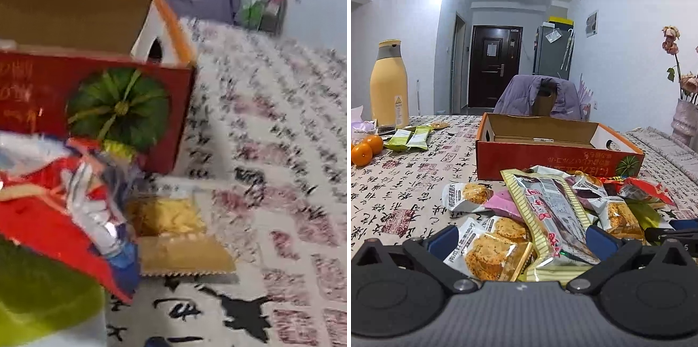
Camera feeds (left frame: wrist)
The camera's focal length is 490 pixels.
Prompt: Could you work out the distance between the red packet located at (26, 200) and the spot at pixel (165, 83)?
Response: 14.2 cm

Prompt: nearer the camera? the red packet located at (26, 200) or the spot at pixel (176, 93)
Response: the red packet located at (26, 200)

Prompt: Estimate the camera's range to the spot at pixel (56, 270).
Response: 17.5 cm

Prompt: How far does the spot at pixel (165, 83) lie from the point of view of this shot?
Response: 26.4 cm

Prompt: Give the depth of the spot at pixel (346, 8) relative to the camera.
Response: 143.0 cm

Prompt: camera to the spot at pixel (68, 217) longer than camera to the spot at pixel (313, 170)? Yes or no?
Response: no

